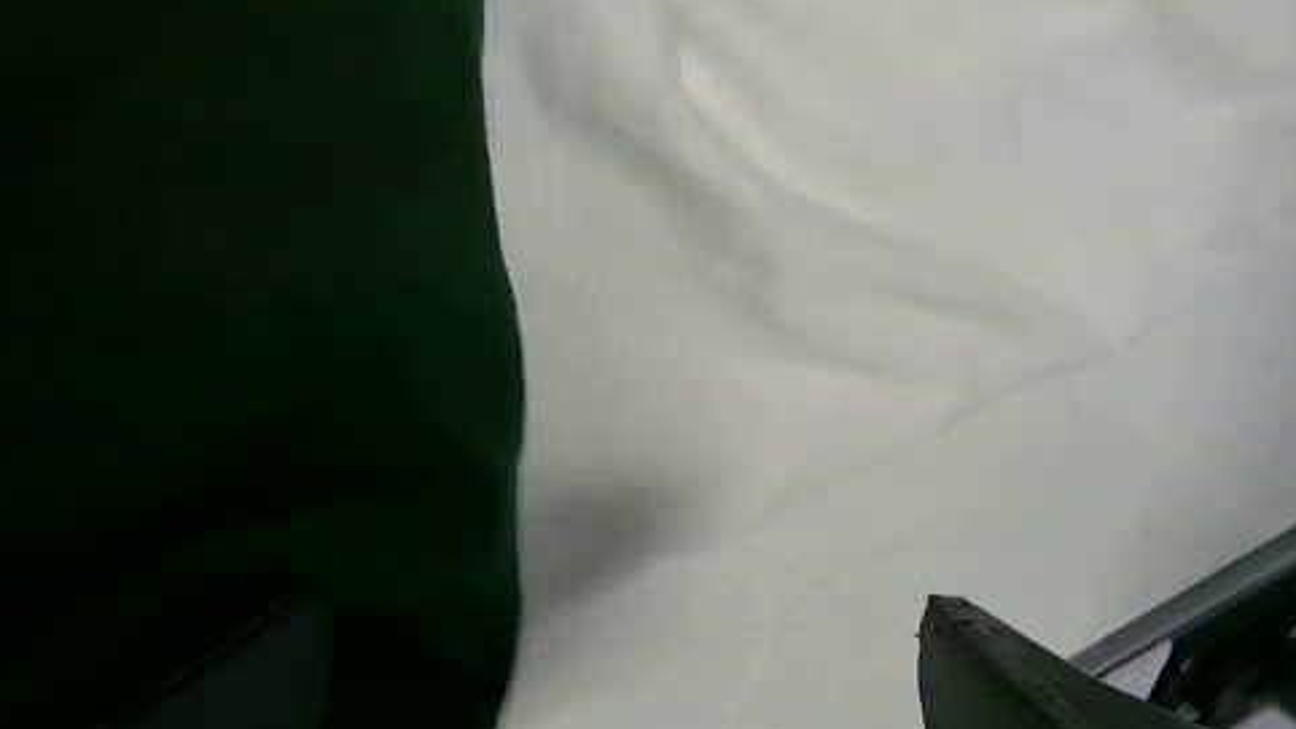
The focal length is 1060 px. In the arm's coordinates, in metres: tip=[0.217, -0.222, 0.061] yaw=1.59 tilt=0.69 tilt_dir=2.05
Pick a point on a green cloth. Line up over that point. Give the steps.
Green cloth: pixel (141, 326)
Where the gripper would land: (522, 524)
Gap right in the picture: about -0.044 m
Gap up in the picture: about 0.044 m
Picture right, in the arm's axes = (cos(yaw), sin(yaw)) = (cos(1.59), sin(1.59)) = (-0.019, 1.000)
Picture up, in the arm's axes = (-sin(yaw), cos(yaw)) = (-1.000, -0.019)
Move = gap right * picture right + gap up * picture up = -0.044 * (-0.019, 1.000) + 0.044 * (-1.000, -0.019) = (-0.043, -0.045) m
Target = tip + move = (0.217, -0.222) + (-0.043, -0.045) = (0.174, -0.267) m
Distance to move = sqrt((-0.043)^2 + (-0.045)^2) = 0.062 m
Lined up to begin with (within 0.02 m)? 0.062 >= 0.02, so no
